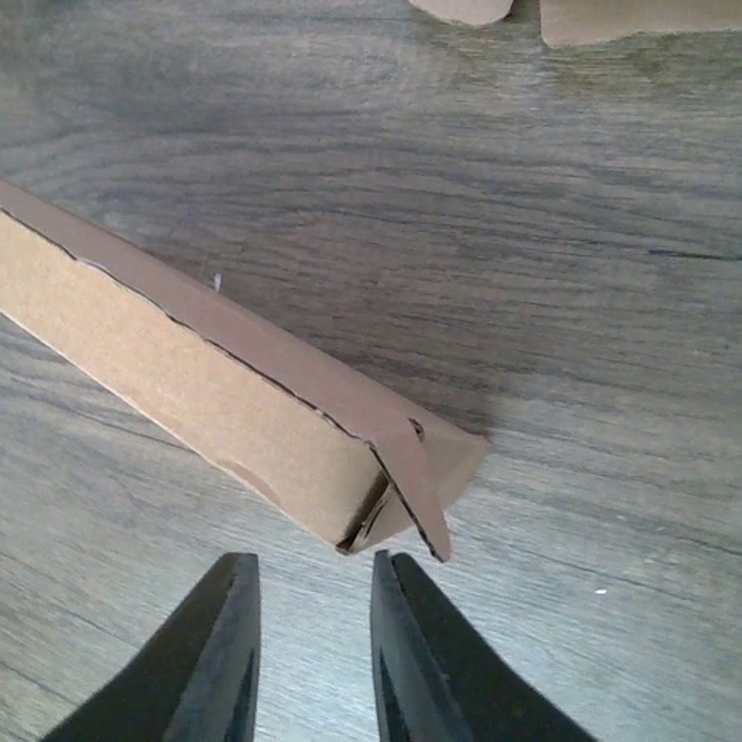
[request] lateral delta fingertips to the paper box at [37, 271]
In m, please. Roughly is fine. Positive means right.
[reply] -0.07
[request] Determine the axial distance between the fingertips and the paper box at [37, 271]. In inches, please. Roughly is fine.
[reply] 3
